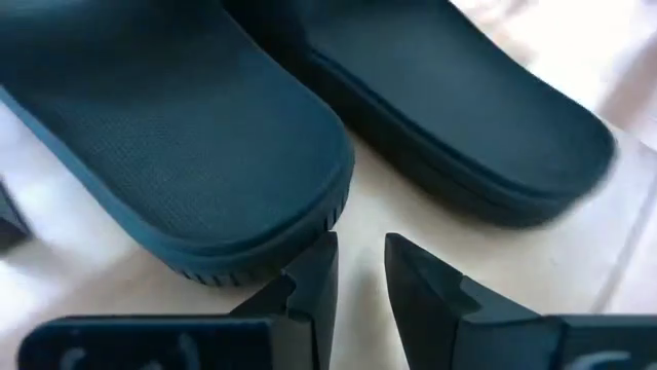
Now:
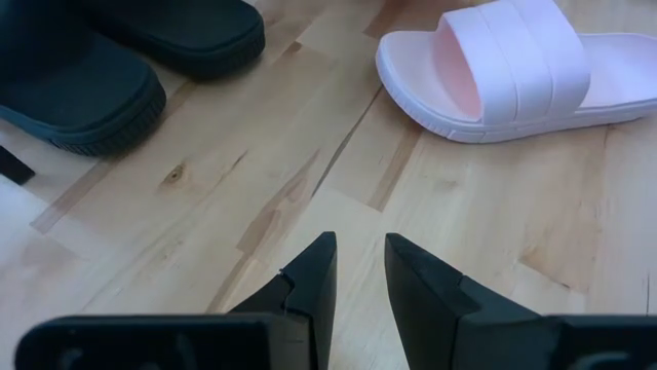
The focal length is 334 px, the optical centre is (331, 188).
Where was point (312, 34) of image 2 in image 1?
hidden
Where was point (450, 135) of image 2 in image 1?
out of view
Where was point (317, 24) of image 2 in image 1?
hidden
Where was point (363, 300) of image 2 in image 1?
out of view
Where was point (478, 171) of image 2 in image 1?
out of view
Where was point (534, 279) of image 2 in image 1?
out of view
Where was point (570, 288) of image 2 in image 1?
out of view
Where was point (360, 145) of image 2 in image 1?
hidden
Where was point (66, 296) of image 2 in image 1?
out of view
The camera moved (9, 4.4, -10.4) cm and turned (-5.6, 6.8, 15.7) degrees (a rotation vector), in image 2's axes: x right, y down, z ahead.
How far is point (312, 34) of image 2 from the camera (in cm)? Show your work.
Same point in image 1: hidden, so can't triangulate
Estimated depth ≈ 32.8 cm
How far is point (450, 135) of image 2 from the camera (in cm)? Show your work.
Same point in image 1: out of view, so can't triangulate
Estimated depth ≈ 25.2 cm
